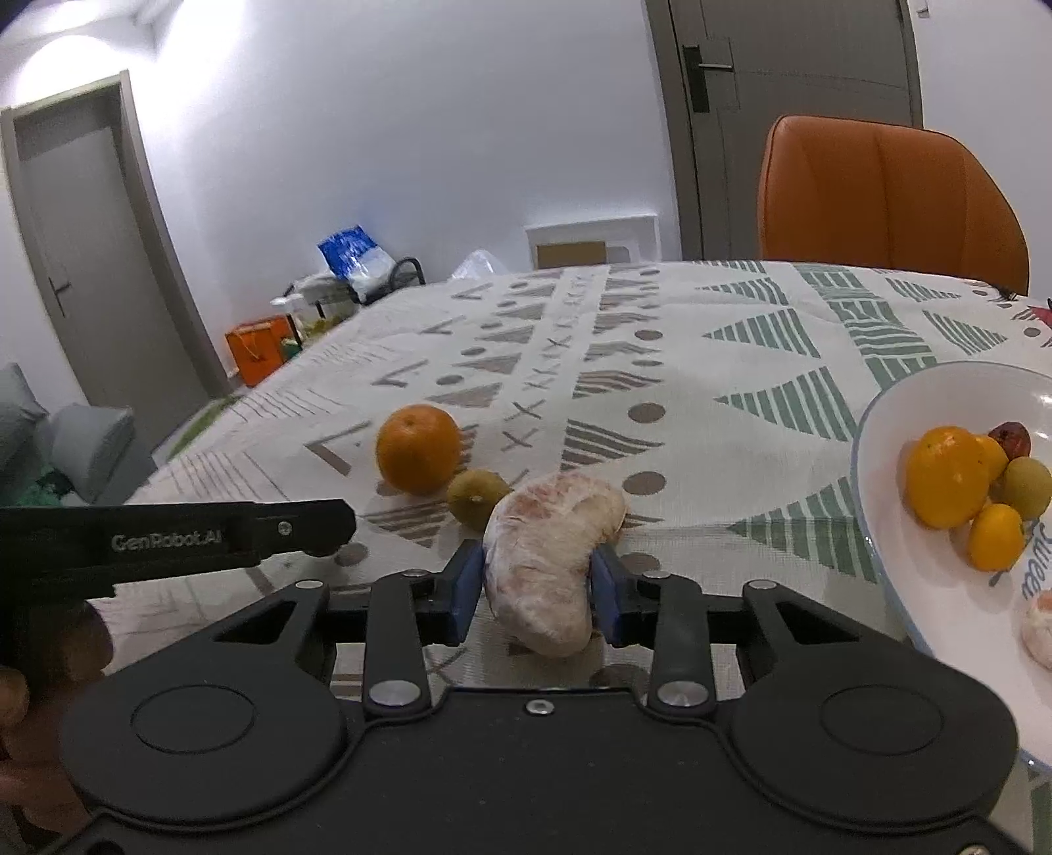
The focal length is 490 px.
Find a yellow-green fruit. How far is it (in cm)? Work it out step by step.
Pixel: (473, 494)
Endpoints: (458, 519), (491, 471)
Size in the image = √((491 - 458)² + (519 - 471)²) = 58 px
Physical size ≈ 2.4 cm
Depth = focal length × physical size / size in the image = 490 × 2.4 / 58 = 20.3 cm
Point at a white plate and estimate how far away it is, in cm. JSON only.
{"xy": [947, 586], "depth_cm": 12.1}
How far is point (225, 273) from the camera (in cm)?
204.7
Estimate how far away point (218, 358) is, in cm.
223.6
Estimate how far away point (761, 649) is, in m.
0.069
